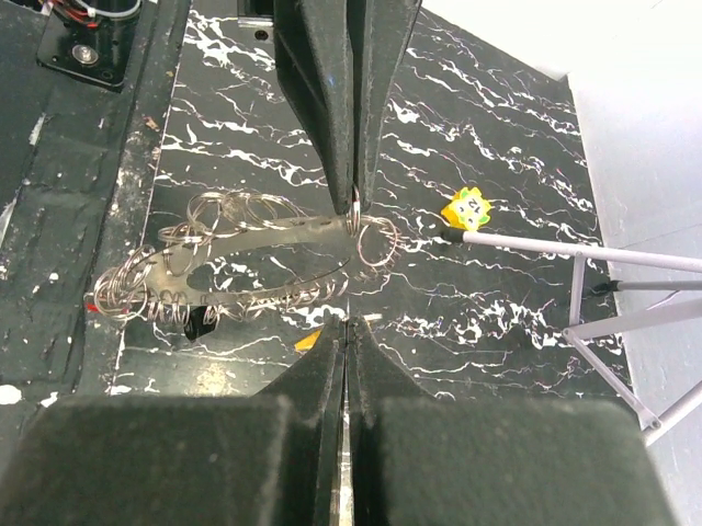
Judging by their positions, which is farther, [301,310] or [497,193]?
[497,193]

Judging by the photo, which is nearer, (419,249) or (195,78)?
(195,78)

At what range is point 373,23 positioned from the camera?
14.5cm

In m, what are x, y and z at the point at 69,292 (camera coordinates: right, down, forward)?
(-0.225, 0.020, 0.340)

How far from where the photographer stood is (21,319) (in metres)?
0.319

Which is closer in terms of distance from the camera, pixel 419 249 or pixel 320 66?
pixel 320 66

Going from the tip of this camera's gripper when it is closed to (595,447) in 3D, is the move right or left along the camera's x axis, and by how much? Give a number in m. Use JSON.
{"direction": "right", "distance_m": 0.019}

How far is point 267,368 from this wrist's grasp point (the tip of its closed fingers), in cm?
26.7

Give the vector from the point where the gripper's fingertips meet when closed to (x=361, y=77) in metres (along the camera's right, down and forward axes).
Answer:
(0.005, -0.087, 0.003)

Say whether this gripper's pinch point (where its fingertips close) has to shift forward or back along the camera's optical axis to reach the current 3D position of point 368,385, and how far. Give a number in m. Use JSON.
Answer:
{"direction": "back", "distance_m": 0.064}

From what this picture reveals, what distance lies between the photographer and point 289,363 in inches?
15.97

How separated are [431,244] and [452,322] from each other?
3.92 inches

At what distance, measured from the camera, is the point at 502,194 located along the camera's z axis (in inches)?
25.30

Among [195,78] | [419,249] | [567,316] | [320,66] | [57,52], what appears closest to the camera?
[320,66]

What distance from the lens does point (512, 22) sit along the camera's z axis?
773 mm

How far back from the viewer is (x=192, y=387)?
35.9 centimetres

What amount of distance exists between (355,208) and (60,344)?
0.941 ft

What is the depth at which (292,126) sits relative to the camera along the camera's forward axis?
19.40 inches

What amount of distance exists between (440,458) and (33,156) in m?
0.437

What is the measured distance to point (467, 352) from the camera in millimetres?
515

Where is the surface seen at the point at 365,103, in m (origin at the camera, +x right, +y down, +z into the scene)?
(0.005, -0.059, 0.155)

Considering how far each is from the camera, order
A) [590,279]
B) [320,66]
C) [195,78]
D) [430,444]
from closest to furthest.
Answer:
[430,444] → [320,66] → [195,78] → [590,279]

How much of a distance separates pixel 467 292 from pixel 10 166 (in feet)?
1.583

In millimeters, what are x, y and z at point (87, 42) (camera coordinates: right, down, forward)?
(-250, -213, 403)

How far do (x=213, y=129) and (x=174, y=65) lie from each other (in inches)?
3.35

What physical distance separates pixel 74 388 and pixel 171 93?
291 mm

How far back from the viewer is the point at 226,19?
49.4 cm
